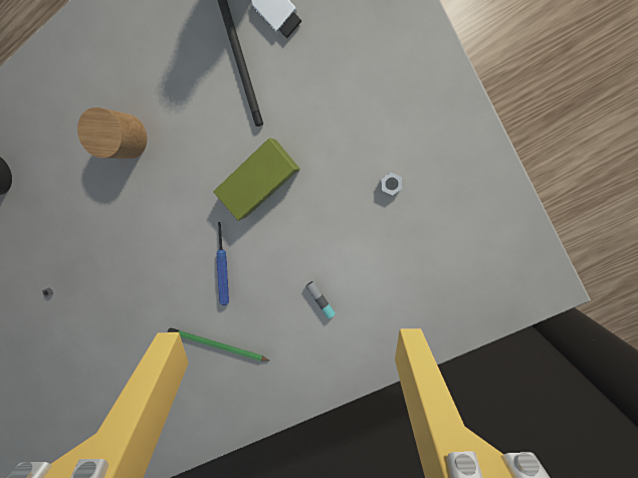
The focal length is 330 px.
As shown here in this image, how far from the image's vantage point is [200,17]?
31.9 centimetres

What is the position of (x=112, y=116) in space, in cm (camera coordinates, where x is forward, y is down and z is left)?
(31.3, -11.6, 19.7)

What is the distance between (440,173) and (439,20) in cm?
13.3

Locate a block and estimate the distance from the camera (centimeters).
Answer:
[256,179], 32.0 centimeters

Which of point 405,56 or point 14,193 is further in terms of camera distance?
point 14,193

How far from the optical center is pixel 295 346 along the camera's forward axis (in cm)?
38.2

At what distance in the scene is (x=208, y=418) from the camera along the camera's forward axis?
42.1 cm

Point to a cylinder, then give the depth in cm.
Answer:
[112,134], 31.6 cm

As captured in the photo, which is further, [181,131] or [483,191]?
[181,131]

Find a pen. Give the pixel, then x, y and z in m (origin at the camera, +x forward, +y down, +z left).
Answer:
(240, 60), at (0.314, -0.170, 0.075)

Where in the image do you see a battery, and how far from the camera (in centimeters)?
(320,299), 35.4 centimeters

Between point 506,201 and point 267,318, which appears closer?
point 506,201

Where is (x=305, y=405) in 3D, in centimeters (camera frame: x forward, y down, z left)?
(39.7, 20.1, 1.6)

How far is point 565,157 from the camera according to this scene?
3.452 feet

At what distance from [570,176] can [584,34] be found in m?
0.414

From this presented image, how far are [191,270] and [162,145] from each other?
0.463ft

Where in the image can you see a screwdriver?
(222, 272)

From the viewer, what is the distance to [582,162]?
1.049 meters

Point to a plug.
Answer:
[277,14]

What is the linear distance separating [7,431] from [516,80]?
1.428 meters

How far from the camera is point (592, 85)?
3.283ft

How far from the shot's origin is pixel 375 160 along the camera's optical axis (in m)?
0.325

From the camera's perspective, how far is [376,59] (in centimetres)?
30.5
